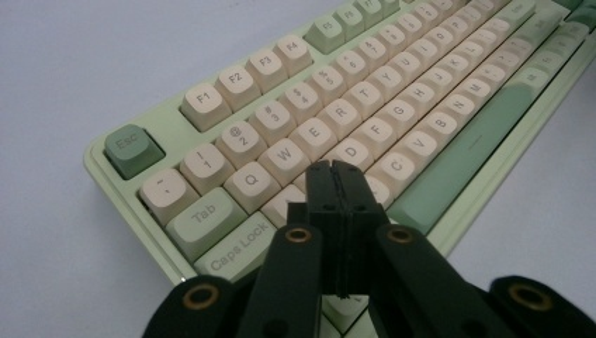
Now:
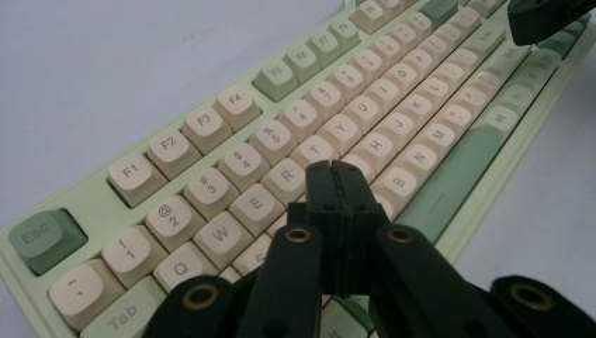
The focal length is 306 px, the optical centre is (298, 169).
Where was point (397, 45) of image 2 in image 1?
[435, 12]
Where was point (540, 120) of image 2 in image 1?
[568, 84]
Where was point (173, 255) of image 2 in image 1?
[243, 169]
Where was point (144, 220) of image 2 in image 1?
[215, 140]
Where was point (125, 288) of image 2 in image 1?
[200, 194]
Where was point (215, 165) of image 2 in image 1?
[274, 102]
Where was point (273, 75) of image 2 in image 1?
[325, 29]
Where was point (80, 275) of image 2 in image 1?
[166, 177]
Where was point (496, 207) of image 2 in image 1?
[525, 161]
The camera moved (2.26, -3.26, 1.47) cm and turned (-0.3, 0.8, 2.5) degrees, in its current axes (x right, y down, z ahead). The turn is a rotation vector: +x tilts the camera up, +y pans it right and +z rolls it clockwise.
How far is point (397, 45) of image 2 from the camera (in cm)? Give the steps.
In image 1: (435, 12)
Lens distortion: small
Corrected for the turn = (435, 12) rotated by (0.3, -0.8, -2.5) degrees = (423, 5)
Disparity in y = 5 - 45 = -40 px
Pixels from centre = 5 - 169 = -164 px
Depth = (focal length * move down - pixels from centre * move ahead) / disparity = (306 * (-3.26) - (-164) * 1.47) / (-40) = (-997.56 - (-241.08)) / (-40) = -756.48 / (-40) = 18.9 cm
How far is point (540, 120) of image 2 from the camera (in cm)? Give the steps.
In image 1: (568, 84)
Lens distortion: small
Corrected for the turn = (568, 84) rotated by (0.3, -0.8, -2.5) degrees = (557, 72)
Disparity in y = 72 - 120 = -48 px
Pixels from centre = 72 - 169 = -97 px
Depth = (focal length * move down - pixels from centre * move ahead) / disparity = (306 * (-3.26) - (-97) * 1.47) / (-48) = (-997.56 - (-142.59)) / (-48) = -854.97 / (-48) = 17.8 cm
